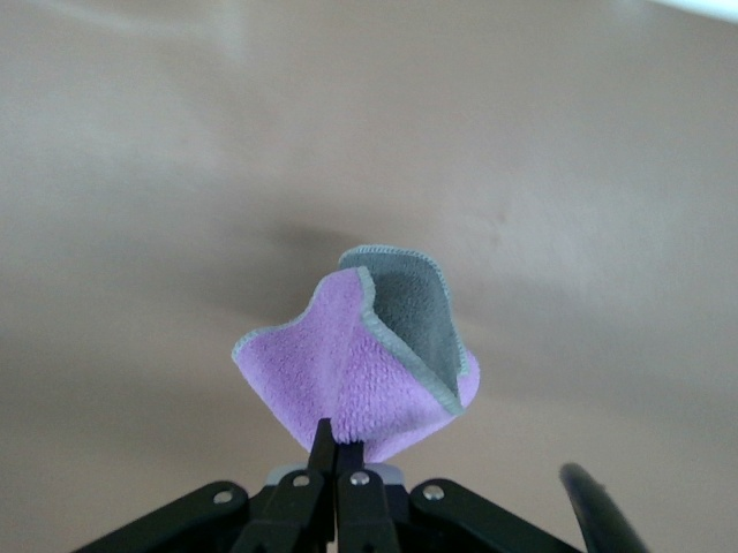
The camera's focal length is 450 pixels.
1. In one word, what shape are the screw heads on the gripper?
round
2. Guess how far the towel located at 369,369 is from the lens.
14.8 cm.
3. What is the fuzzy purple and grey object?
a folded cloth
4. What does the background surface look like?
It is a plain, smooth, slightly shiny beige-grey surface.
